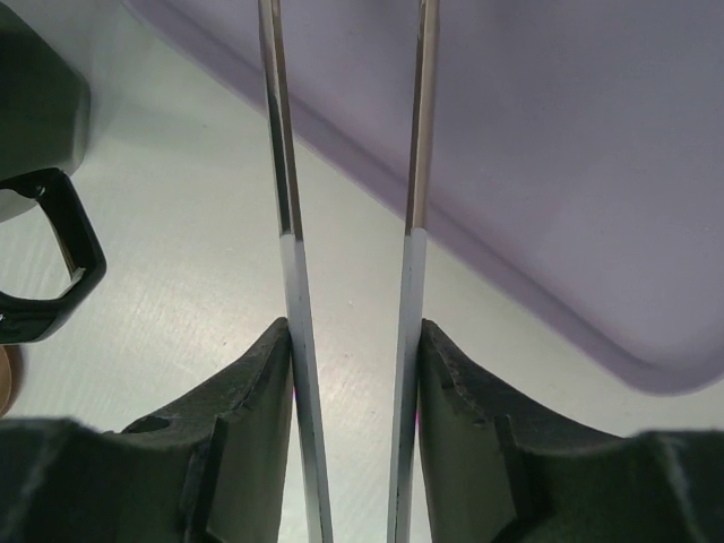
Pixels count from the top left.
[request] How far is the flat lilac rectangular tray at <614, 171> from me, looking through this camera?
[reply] Approximately 19.4 centimetres.
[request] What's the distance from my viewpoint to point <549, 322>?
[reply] Approximately 21.8 centimetres.
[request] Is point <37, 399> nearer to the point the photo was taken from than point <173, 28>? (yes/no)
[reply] No.
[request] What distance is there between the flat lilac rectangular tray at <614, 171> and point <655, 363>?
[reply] Approximately 9.4 centimetres.
